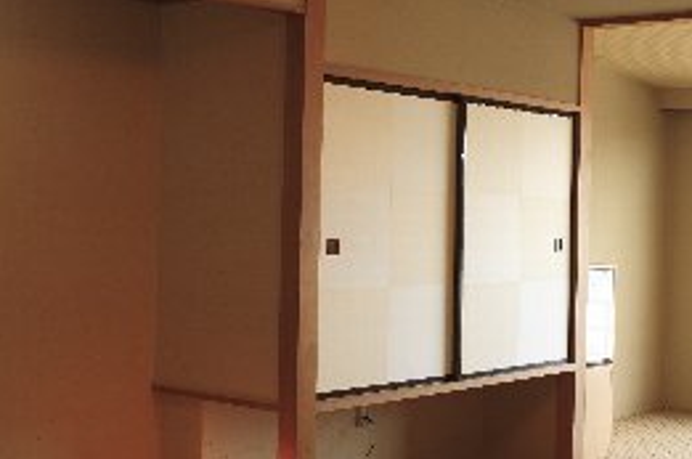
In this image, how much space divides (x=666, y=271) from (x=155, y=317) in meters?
4.77

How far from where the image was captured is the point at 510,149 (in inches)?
228

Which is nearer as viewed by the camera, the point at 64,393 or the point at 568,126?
the point at 64,393

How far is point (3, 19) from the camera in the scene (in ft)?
16.2

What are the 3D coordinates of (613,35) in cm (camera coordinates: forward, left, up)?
(703, -153, 110)

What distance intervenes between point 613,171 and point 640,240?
64cm

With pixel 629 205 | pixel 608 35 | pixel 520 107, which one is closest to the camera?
pixel 520 107

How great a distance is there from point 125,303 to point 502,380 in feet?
5.65

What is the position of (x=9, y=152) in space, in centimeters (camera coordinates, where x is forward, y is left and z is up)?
(495, 126, 29)

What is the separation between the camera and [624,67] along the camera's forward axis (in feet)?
26.8

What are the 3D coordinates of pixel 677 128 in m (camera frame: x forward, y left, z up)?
(8.91, -2.41, 0.74)

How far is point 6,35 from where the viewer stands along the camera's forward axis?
4.94 m

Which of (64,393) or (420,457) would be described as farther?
(420,457)

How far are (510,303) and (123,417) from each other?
71.6 inches

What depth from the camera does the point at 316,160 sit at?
4.77m

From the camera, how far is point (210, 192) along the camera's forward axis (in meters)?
5.12

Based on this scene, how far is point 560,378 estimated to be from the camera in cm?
625

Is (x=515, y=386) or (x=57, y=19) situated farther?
(x=515, y=386)

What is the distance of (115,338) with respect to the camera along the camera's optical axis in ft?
17.2

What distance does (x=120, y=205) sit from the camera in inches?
208

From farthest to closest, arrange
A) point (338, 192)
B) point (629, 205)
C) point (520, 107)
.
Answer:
1. point (629, 205)
2. point (520, 107)
3. point (338, 192)

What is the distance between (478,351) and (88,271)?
173 cm

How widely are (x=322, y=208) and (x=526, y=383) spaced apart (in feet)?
6.82
